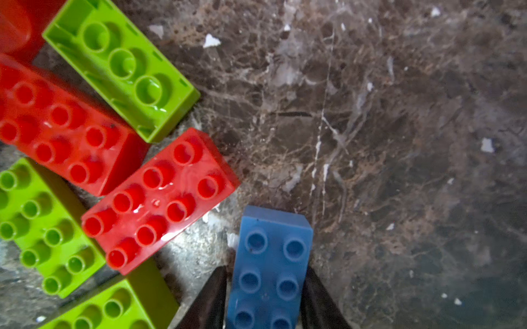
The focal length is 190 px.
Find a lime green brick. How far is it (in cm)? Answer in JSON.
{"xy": [134, 303], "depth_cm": 8.4}
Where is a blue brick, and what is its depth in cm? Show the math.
Position in the image: (275, 233)
Edges: (234, 266), (304, 277)
Size in the image = sqrt((304 - 234)**2 + (277 - 266)**2) = 71 px
Actual size ~ 3.1 cm
Distance from the camera = focal length * actual size / size in the image = 190 * 3.1 / 71 = 8.3 cm
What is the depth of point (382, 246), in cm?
9.9
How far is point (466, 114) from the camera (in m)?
0.093
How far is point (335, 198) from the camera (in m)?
0.098
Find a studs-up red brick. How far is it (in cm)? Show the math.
Position in the image: (187, 179)
Edges: (135, 171), (182, 230)
Size in the image = sqrt((182 - 135)**2 + (230 - 171)**2) = 75 px
Actual size ~ 3.1 cm
Distance from the camera = focal length * actual size / size in the image = 190 * 3.1 / 75 = 7.9 cm
